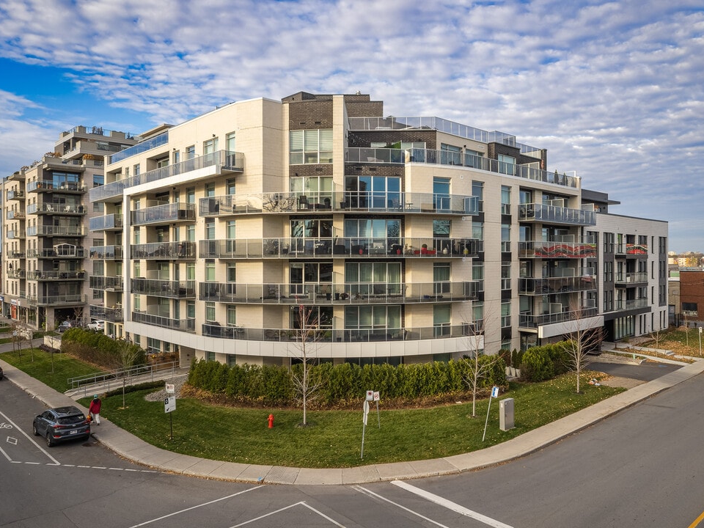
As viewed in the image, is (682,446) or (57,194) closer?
(682,446)

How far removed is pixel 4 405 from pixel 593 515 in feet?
92.6

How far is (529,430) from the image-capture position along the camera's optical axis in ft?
63.0

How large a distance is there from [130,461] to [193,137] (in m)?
20.5

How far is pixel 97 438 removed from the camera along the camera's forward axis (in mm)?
18784

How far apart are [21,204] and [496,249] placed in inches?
2322

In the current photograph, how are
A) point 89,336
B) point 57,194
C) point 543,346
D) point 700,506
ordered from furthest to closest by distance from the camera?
point 57,194 → point 89,336 → point 543,346 → point 700,506

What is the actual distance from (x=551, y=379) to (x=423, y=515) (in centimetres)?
1910

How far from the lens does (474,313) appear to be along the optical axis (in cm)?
2883

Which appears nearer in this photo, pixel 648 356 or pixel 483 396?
pixel 483 396

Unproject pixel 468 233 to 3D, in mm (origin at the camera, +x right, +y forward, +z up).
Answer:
(7319, 28178, 1915)

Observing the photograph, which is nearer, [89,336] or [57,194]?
[89,336]

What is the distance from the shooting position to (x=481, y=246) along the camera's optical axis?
2944 centimetres

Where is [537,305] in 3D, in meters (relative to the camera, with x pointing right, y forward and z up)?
(13.61, 33.20, -3.04)

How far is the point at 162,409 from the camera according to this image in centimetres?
2250

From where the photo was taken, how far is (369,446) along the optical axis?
682 inches

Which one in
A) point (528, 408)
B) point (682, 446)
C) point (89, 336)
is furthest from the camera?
point (89, 336)

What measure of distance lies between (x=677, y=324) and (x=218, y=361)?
2051 inches

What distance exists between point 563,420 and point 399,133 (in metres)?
18.7

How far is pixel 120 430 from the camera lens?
19.7 metres

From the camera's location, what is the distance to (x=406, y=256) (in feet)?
81.7

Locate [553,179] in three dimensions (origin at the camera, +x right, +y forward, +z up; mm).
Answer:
(15559, 34934, 6563)

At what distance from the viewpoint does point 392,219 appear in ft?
85.5
